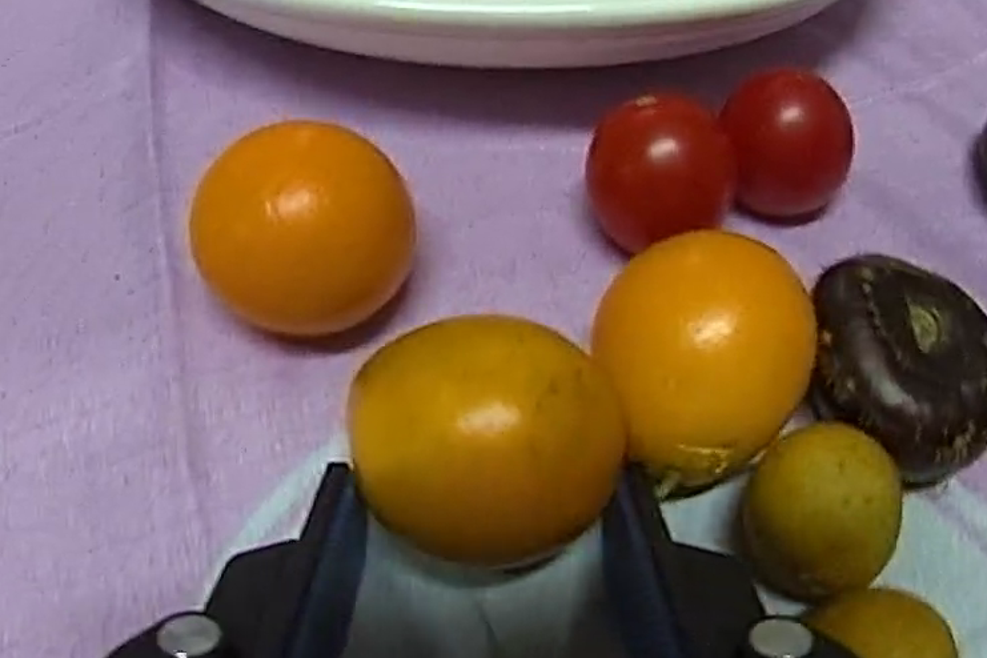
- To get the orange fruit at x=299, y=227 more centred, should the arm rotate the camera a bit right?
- no
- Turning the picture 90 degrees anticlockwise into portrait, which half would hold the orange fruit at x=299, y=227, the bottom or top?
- bottom
